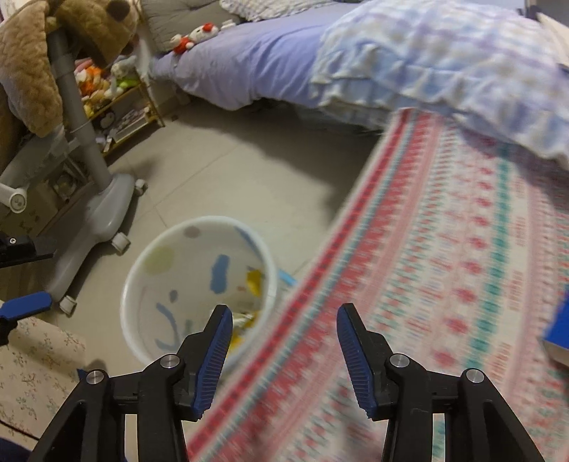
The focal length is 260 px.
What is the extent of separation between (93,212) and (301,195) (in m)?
0.735

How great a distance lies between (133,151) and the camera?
123.5 cm

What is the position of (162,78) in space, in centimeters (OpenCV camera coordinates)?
(-67.6, -87.8, 112.4)

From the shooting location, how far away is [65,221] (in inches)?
32.08

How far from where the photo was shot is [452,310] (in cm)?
17.2

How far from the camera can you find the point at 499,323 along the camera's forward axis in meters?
0.153

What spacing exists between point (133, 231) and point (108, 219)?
0.103 metres

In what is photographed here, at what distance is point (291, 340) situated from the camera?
18.9 centimetres

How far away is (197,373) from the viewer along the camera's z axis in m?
0.060

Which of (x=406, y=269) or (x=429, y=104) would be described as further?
(x=429, y=104)

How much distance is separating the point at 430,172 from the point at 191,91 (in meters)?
1.144

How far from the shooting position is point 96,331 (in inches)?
23.48

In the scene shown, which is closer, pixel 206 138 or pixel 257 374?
pixel 257 374

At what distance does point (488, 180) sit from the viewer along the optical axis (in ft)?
0.773

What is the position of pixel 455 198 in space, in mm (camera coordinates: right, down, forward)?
(174, -43, 232)

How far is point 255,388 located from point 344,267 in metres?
0.120

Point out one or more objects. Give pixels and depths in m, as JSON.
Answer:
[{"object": "striped rug", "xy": [445, 267], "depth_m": 0.195}]

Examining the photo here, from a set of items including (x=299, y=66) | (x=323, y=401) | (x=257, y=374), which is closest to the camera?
(x=323, y=401)
